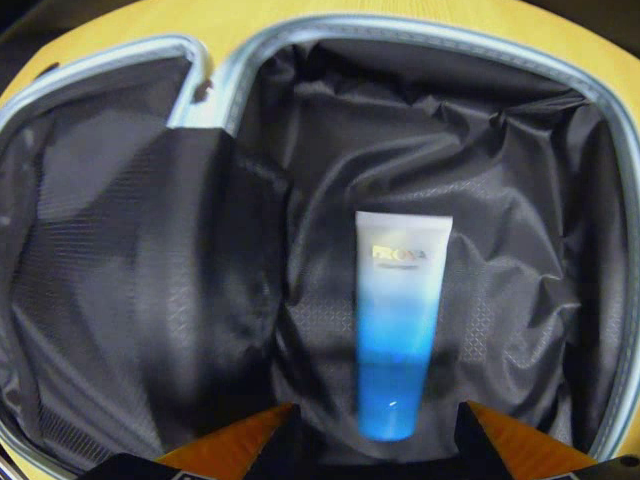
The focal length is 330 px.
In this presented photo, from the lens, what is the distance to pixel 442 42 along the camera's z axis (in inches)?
5.16

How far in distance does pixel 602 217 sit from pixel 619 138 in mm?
57

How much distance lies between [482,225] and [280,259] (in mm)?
119

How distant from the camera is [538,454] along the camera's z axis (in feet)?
0.207

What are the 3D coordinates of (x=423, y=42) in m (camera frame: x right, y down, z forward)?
(0.046, -0.124, 0.134)

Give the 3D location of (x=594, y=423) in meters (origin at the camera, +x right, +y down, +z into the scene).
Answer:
(0.158, 0.122, 0.103)

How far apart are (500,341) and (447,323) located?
0.128 ft

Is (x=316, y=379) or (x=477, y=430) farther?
(x=316, y=379)

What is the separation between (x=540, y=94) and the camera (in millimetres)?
144

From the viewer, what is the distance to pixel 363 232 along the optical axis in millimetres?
169

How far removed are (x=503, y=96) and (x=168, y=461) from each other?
0.266m

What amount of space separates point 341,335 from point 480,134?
0.167 metres

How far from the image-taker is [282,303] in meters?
0.168

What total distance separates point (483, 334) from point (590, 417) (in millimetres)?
99

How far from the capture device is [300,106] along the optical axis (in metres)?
0.178

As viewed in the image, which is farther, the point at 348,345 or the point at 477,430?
the point at 348,345

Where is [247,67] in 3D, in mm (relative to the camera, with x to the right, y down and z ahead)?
(-39, -92, 126)

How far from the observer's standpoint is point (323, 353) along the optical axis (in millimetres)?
166

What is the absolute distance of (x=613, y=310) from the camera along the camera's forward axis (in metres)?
0.112

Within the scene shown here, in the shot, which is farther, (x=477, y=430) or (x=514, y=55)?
(x=514, y=55)

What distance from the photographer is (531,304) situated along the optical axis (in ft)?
0.526
